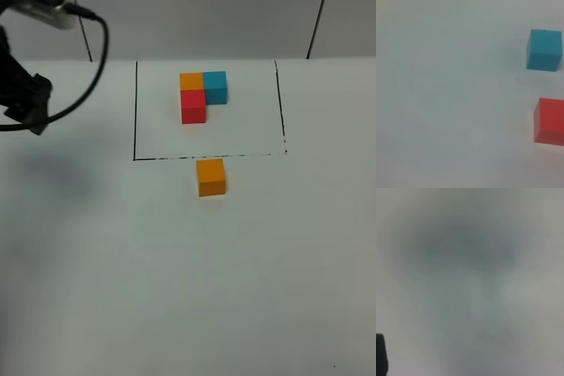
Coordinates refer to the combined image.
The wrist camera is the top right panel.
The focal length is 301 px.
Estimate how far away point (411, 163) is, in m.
0.35
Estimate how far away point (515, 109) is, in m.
0.39
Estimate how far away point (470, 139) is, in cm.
36.4
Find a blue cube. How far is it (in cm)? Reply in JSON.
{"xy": [544, 50], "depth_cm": 39.5}
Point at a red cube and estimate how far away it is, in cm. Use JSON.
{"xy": [556, 121], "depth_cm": 33.7}
